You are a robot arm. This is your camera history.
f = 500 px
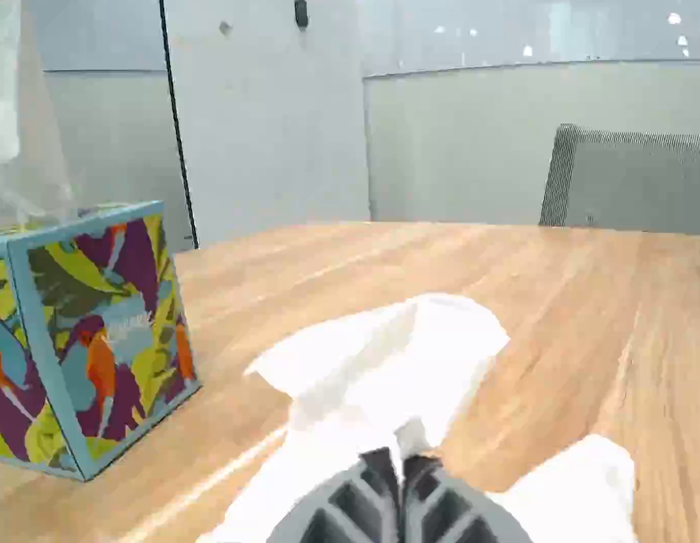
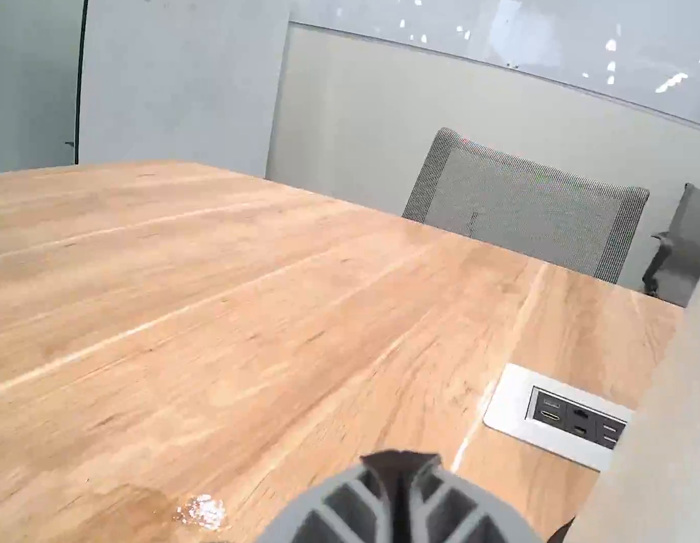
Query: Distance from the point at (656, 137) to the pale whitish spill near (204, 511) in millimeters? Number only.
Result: 2605
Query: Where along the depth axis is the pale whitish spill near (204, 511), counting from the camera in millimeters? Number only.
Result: 240
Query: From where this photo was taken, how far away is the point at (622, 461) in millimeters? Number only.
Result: 187
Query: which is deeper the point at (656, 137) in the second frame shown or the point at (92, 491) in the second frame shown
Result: point at (656, 137) in the second frame shown
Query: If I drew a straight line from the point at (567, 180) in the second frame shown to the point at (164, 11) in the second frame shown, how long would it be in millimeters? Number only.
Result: 1851
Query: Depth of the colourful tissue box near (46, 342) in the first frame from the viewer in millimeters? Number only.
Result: 235
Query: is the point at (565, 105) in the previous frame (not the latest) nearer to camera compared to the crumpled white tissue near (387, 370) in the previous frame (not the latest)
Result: Nope
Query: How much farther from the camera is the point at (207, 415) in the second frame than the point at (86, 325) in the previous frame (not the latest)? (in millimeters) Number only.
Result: 54
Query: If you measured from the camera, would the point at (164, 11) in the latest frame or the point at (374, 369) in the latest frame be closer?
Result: point at (374, 369) in the latest frame
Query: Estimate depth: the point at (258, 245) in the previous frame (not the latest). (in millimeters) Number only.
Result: 839
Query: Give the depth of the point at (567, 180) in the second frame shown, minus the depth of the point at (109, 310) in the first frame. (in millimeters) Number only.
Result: 673
